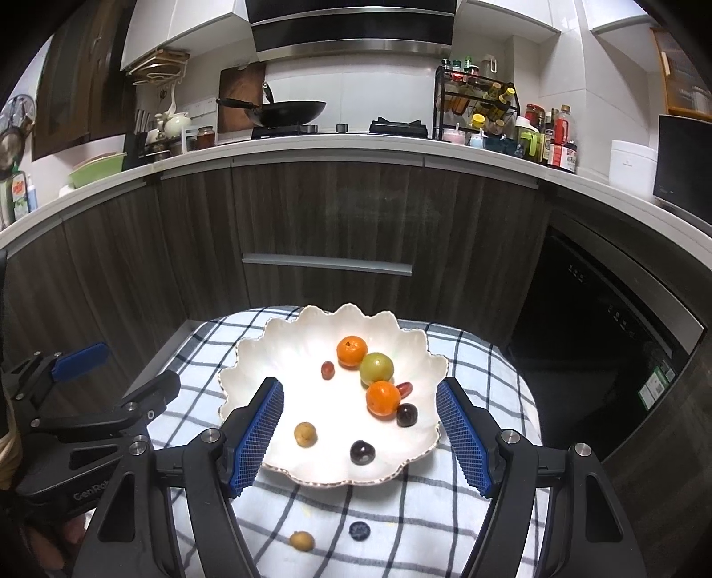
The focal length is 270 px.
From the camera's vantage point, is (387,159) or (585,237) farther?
(387,159)

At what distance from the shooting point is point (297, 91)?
0.99 metres

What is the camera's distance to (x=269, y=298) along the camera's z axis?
987 millimetres

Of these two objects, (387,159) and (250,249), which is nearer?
(387,159)

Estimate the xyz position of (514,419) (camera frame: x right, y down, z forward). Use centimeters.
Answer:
(21.6, 15.7, 31.9)

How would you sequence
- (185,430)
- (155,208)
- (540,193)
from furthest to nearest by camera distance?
(155,208) → (540,193) → (185,430)

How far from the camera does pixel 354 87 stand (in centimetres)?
96.8

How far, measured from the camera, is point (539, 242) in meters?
0.70

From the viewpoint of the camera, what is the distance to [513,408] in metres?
0.34

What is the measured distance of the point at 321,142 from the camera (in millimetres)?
647

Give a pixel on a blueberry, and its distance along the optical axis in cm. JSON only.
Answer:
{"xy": [359, 530], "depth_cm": 20.4}

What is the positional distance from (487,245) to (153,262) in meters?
1.21

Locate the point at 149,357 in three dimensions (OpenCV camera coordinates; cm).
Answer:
(-86.4, 20.7, 87.0)

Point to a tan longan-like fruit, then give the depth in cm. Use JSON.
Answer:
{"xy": [305, 434], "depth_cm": 28.6}

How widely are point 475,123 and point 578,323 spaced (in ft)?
2.64

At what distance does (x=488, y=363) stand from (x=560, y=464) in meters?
0.38

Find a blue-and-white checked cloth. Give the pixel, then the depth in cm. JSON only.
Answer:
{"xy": [401, 511], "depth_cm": 23.1}

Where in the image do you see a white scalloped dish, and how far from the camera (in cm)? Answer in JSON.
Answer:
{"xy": [249, 356], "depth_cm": 35.7}

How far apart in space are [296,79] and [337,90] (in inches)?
8.70

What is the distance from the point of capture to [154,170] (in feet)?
2.33

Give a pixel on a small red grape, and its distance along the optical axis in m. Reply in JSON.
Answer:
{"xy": [327, 370], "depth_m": 0.383}

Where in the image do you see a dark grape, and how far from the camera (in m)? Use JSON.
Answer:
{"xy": [406, 415], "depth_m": 0.311}

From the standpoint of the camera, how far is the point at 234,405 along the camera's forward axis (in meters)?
0.29
